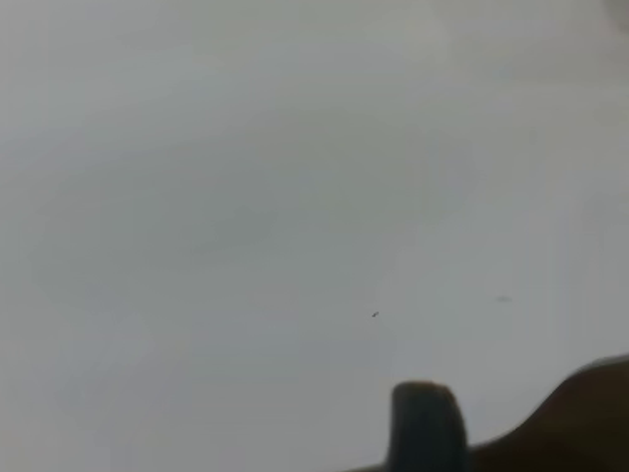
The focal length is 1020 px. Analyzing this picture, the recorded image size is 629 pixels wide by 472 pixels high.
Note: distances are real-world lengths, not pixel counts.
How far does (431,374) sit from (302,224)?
0.308 ft

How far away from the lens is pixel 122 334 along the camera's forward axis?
1.569 feet

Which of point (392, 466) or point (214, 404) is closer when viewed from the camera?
point (392, 466)

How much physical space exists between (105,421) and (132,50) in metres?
0.188

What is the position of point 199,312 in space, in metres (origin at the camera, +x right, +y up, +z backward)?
(-0.054, -0.036, -0.481)

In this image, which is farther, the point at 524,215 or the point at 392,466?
the point at 524,215

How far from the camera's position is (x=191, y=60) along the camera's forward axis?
52.0 centimetres

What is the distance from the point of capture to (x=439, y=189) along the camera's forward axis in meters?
0.497

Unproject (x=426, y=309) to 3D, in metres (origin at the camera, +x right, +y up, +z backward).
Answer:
(0.052, -0.035, -0.480)

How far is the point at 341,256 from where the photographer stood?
488mm

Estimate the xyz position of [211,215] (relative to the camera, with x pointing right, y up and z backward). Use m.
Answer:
(-0.050, 0.010, -0.495)

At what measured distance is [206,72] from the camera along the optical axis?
518 mm

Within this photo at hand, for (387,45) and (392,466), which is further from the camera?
(387,45)

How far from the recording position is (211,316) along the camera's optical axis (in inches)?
18.92

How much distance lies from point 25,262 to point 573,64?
287mm

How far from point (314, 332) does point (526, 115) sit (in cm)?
15.2

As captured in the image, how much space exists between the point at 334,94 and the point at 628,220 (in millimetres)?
156

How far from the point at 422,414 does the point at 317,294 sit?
36.8 centimetres

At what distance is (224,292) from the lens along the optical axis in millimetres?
484

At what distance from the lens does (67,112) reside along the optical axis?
1.681 feet

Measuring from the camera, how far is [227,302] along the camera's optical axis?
0.482 meters
